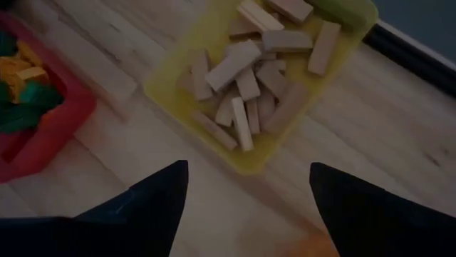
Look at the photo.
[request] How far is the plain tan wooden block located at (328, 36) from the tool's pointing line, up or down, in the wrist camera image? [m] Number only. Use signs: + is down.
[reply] -0.065
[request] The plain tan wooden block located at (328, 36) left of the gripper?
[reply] No.
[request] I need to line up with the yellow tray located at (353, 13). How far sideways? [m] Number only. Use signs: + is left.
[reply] -0.145
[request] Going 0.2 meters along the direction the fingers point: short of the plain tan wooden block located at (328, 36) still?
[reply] Yes.
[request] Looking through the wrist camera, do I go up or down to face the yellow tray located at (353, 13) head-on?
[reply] up
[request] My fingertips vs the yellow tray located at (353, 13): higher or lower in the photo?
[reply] Lower.
